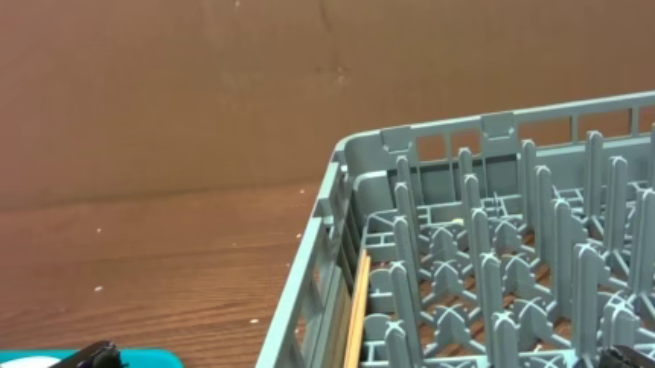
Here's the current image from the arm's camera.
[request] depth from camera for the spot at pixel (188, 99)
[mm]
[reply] approximately 679 mm
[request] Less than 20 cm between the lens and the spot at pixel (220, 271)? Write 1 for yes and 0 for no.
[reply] 0
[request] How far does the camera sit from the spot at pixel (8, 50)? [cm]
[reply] approximately 72.0 cm
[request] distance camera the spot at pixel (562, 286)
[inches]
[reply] approximately 13.7 in
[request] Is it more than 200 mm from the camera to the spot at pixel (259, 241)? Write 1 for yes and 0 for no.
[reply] 1
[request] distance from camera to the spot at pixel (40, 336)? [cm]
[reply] approximately 47.9 cm
